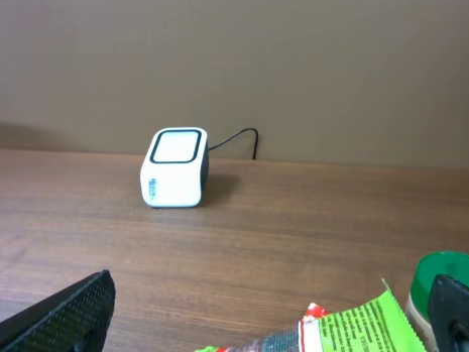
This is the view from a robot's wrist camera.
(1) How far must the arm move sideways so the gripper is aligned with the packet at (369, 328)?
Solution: Right by 0.070 metres
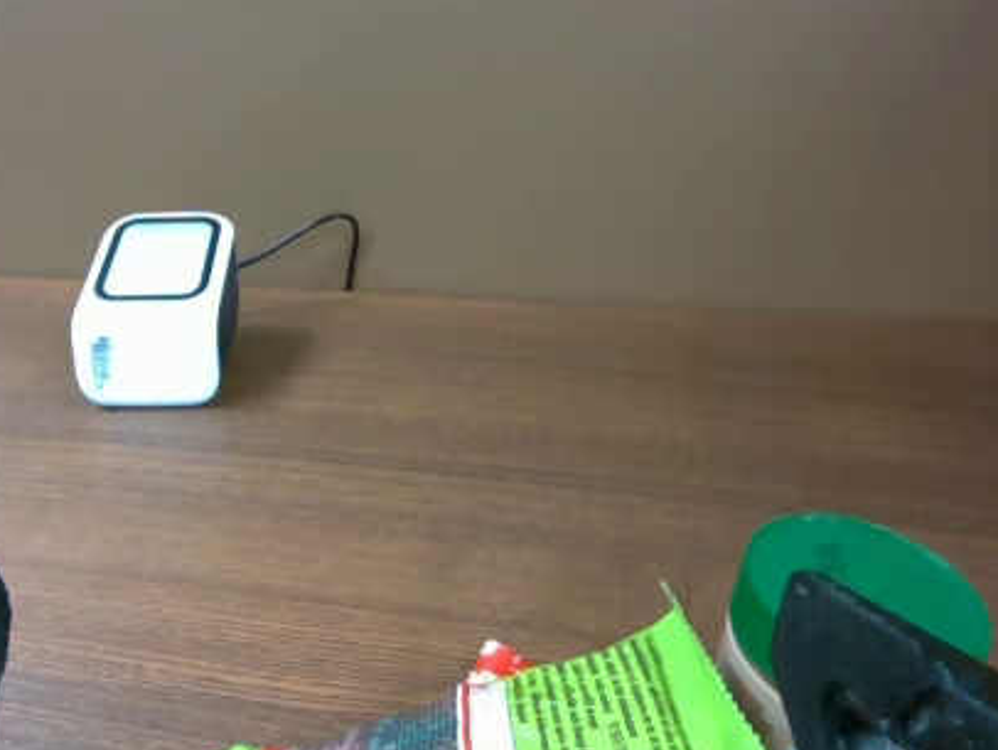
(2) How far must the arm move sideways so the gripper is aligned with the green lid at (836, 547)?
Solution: Right by 0.141 metres
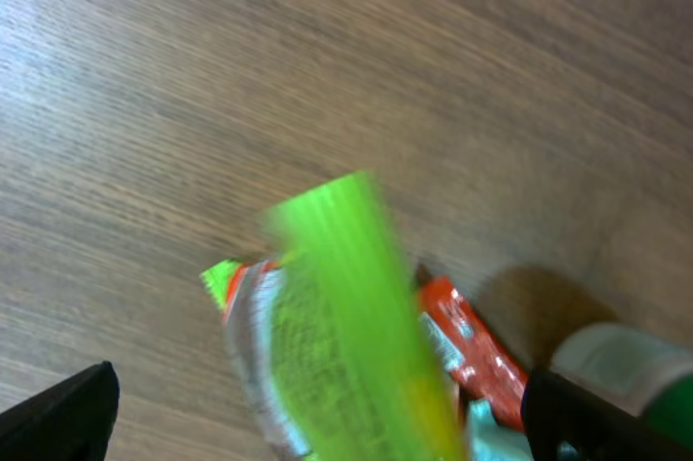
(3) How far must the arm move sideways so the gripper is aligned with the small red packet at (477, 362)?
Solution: Right by 0.077 metres
